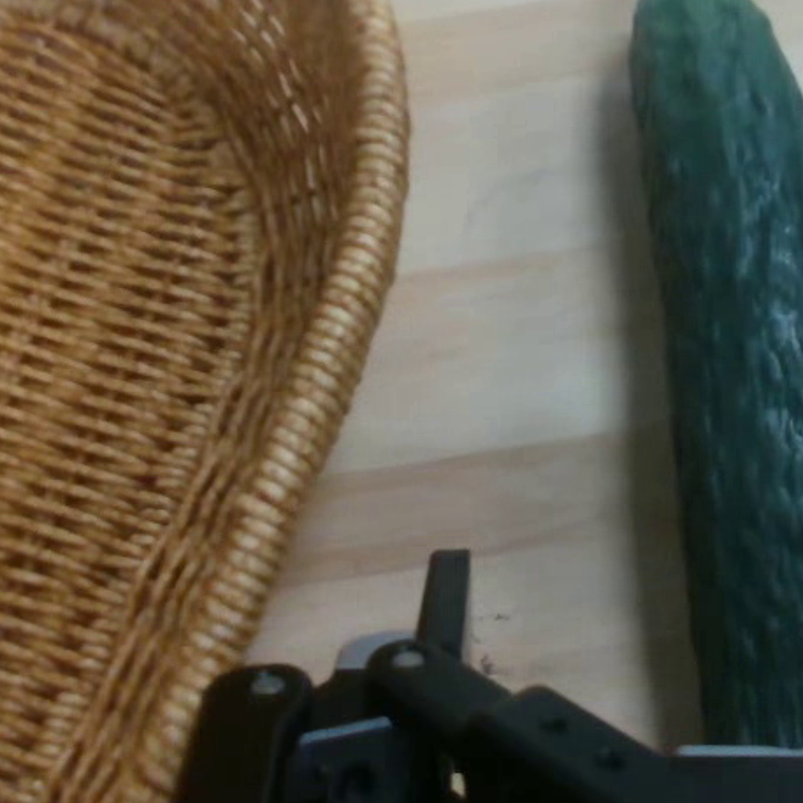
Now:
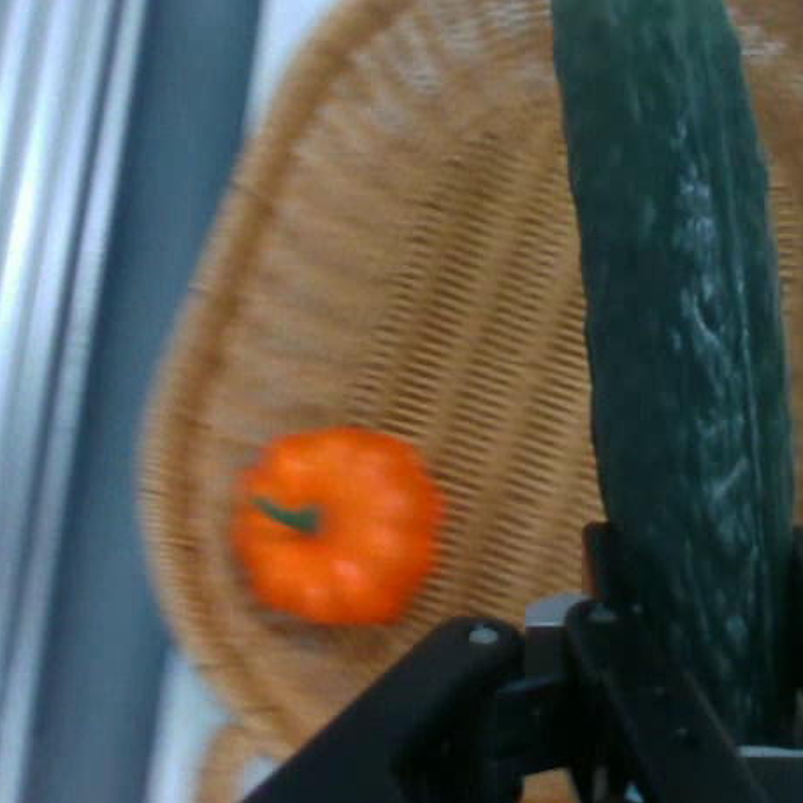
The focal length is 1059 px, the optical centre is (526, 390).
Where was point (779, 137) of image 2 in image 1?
[221, 104]
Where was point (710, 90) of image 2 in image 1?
moved
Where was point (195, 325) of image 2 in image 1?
out of view
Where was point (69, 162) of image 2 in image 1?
out of view
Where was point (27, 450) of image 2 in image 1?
out of view
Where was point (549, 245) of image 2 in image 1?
out of view
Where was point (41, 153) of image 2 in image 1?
out of view
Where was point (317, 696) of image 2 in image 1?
out of view
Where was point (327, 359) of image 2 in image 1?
out of view
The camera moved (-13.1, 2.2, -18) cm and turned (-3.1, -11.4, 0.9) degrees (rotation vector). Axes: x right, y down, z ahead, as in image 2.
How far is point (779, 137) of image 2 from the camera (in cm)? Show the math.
In image 1: (221, 104)
Lens distortion: small
With the camera's turn undone = (221, 104) rotated by (3.1, 11.4, -0.9) degrees = (432, 56)
Disparity in x = 432 - 779 = -347 px
Pixels from centre = 432 - 526 = -94 px
Depth = (focal length · move right - pixels from centre · move ahead) / disparity = (1059 · (-13.1) - (-94) · (-18)) / (-347) = (-13872.9 - 1692) / (-347) = -15564.9 / (-347) = 44.9 cm
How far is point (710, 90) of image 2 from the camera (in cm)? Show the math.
In image 1: it moved, so can't triangulate
Estimated depth ≈ 15.6 cm
